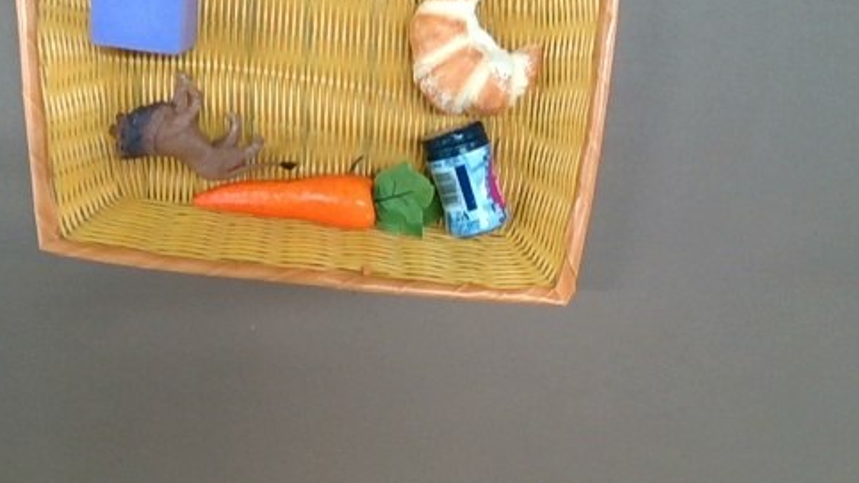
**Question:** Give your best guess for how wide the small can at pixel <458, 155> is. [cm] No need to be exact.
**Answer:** 4

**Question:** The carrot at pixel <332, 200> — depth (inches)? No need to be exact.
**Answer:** 20

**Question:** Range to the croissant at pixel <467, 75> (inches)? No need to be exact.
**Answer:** 19

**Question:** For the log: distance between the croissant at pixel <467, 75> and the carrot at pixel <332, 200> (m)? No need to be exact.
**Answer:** 0.13

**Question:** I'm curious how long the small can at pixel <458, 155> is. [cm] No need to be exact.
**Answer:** 8

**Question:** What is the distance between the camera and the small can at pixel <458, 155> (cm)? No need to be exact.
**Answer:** 50

